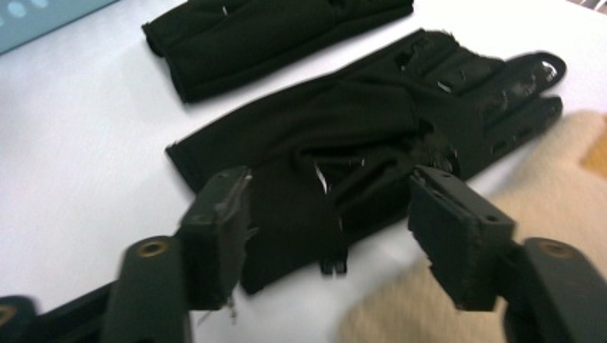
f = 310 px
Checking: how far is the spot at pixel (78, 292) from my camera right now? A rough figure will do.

Around 14cm

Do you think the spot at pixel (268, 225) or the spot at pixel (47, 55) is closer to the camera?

The spot at pixel (268, 225)

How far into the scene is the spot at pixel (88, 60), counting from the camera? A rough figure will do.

Around 21cm

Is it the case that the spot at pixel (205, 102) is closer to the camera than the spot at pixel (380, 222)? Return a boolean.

False

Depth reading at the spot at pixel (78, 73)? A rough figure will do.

Around 21cm

